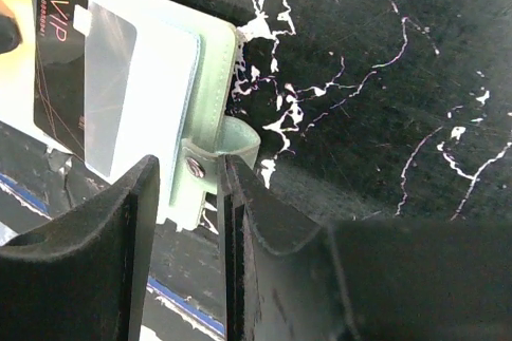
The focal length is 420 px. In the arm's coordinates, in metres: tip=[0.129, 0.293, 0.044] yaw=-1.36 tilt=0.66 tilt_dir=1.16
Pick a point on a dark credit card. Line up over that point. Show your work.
Dark credit card: pixel (59, 42)
Going straight down, the gripper lands at: (209, 141)
Error right in the picture: about -0.075 m
Error up in the picture: about 0.026 m
Picture right, in the arm's axes = (cos(yaw), sin(yaw)) = (cos(-1.36), sin(-1.36)) = (0.209, -0.978)
Picture up, in the arm's axes = (-sin(yaw), cos(yaw)) = (0.978, 0.209)
Move = error right * picture right + error up * picture up = -0.075 * (0.209, -0.978) + 0.026 * (0.978, 0.209) = (0.010, 0.079) m
Goal = tip + move = (0.129, 0.293) + (0.010, 0.079) = (0.139, 0.372) m
Distance to move = sqrt(0.010^2 + 0.079^2) = 0.080 m
Lined up to begin with (within 0.02 m)? 0.080 >= 0.02, so no
